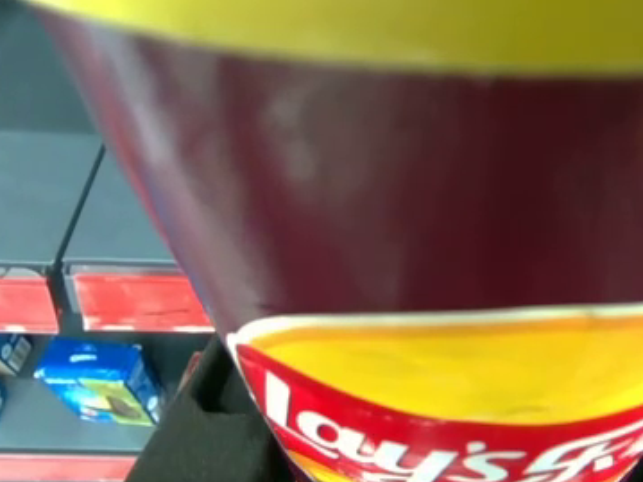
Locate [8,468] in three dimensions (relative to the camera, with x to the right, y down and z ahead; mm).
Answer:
(-368, 271, 744)

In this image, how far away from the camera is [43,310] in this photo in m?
0.385

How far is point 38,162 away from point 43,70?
101 mm

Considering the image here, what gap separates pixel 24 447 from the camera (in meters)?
0.737

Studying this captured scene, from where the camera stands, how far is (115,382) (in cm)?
62.0

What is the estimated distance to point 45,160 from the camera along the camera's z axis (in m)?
0.443

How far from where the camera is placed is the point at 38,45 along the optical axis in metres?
0.518

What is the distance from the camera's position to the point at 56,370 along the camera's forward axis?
0.628 m

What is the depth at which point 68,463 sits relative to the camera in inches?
28.87

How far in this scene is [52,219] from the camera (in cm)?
41.1

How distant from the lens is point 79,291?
377 millimetres

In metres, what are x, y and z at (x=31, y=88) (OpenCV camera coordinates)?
(-0.221, -0.118, 0.489)

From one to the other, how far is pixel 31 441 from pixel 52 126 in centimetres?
44.9

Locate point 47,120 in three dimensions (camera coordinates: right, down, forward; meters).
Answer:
(-0.200, -0.089, 0.466)
